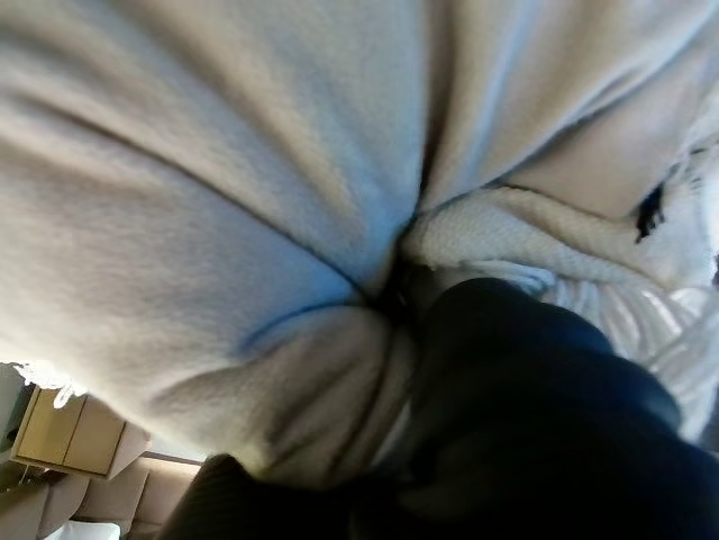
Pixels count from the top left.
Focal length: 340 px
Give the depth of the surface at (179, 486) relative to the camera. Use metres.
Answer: 1.44 m
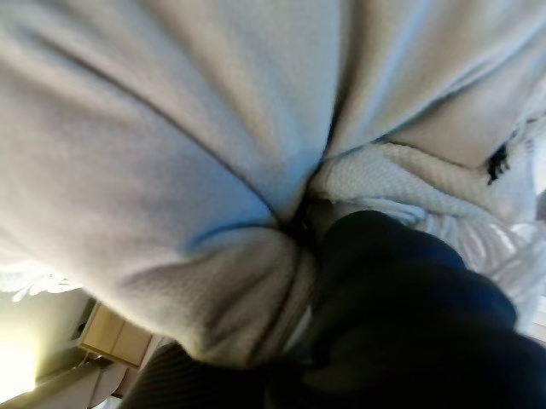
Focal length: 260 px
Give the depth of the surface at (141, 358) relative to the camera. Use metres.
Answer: 1.18 m
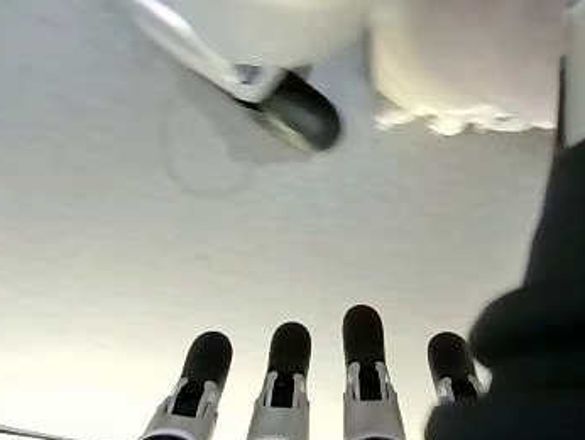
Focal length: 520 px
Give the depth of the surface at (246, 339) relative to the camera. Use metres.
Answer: 0.61 m
